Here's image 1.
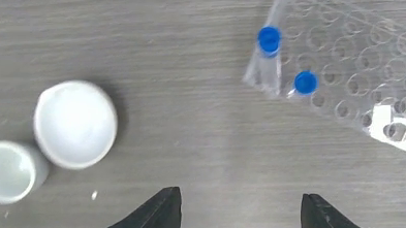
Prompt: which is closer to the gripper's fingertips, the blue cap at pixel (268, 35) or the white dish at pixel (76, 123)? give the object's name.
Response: the blue cap

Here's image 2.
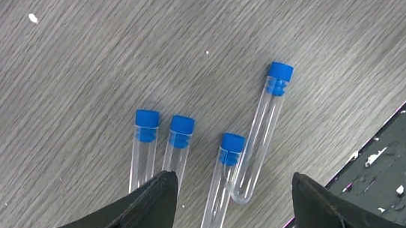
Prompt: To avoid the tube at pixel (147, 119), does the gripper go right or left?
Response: right

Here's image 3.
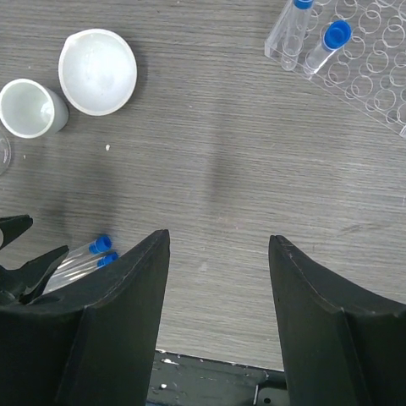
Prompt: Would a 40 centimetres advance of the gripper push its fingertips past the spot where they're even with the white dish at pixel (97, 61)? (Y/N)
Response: Y

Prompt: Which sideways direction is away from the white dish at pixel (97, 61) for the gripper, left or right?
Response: right

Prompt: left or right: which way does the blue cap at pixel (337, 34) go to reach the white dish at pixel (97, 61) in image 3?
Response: left

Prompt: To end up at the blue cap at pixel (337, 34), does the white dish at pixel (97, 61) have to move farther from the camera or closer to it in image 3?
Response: closer

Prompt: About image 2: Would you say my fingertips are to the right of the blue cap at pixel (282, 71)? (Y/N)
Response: N

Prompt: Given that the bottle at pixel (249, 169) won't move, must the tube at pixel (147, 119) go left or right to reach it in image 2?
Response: right

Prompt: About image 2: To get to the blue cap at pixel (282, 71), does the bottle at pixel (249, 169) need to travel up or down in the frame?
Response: up

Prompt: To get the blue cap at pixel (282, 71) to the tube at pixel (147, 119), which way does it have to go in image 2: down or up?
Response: down

